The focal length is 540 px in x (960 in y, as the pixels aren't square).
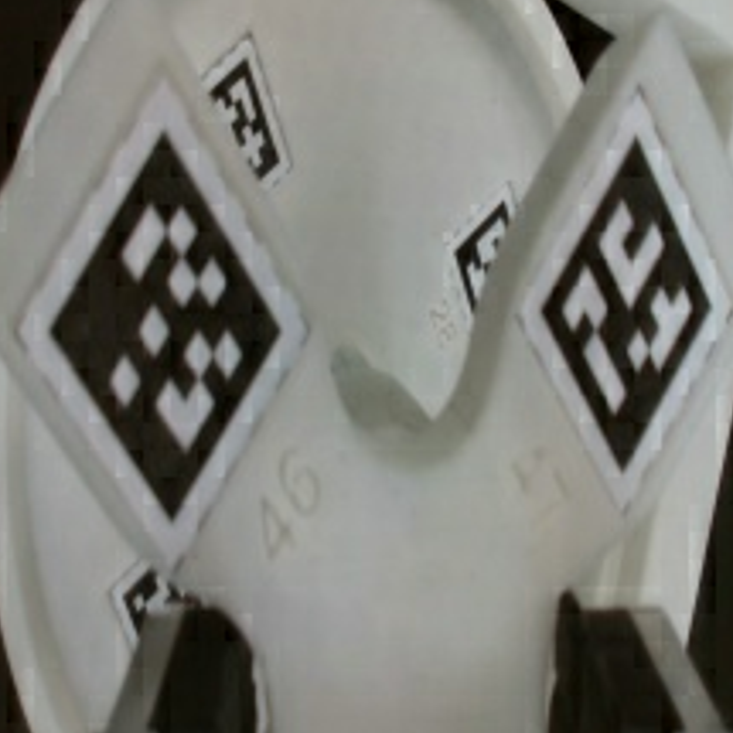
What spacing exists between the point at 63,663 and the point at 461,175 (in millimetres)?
155

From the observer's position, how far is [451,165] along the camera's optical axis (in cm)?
17.6

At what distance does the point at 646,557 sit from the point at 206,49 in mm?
166

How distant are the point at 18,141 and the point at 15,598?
78mm

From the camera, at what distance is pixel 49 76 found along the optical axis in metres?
0.15

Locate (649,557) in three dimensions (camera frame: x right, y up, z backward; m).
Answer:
(0.092, -0.035, -0.175)

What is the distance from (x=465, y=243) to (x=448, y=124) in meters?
0.02

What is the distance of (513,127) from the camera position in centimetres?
17.6

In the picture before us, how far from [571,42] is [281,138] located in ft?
0.33

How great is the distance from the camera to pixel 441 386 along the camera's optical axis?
7.12 inches

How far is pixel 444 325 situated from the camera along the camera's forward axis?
0.18 metres

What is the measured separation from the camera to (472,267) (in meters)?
0.18

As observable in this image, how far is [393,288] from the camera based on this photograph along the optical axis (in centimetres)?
17.7

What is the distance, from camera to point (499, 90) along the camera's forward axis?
17.3 cm

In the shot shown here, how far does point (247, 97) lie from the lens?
166mm

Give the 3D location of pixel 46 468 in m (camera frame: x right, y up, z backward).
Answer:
(-0.098, -0.018, -0.165)

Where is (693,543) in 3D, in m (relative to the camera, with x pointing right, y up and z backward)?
(0.106, -0.032, -0.175)

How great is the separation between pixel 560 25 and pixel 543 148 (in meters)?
0.03
